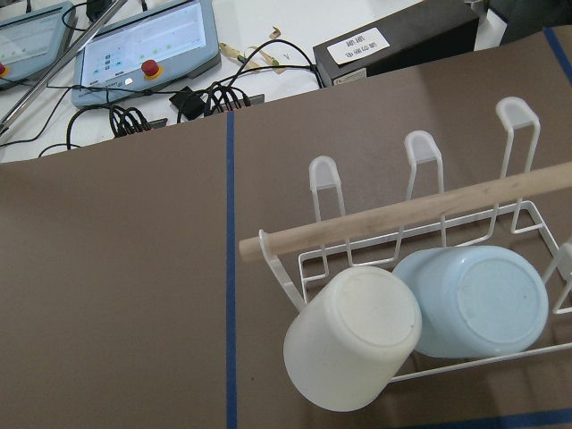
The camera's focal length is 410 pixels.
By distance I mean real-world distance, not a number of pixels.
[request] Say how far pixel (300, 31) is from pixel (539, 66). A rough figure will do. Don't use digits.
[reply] four hundred twenty-six millimetres
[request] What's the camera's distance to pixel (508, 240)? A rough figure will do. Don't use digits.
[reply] three hundred eighty-seven millimetres
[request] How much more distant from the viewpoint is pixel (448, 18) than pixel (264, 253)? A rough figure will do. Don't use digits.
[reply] three hundred fifty-six millimetres
